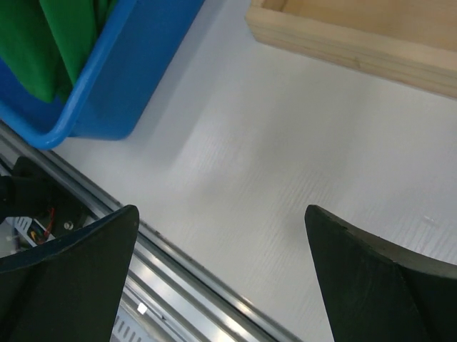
Need the left-right offset of the green fabric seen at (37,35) wrt the fingertips. [centimeters]
=> Maybe 18.6cm left.
Tell me if the blue bin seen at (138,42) is further right than the fingers. Yes or no?
=> no
Tell me the along-axis distance from the gripper's tips to the green fabric. [centimeters]
=> Approximately 20.3cm.
What is the remaining forward travel for the fingers to reach the blue bin, in centimeters?
=> Around 25.1cm to go.
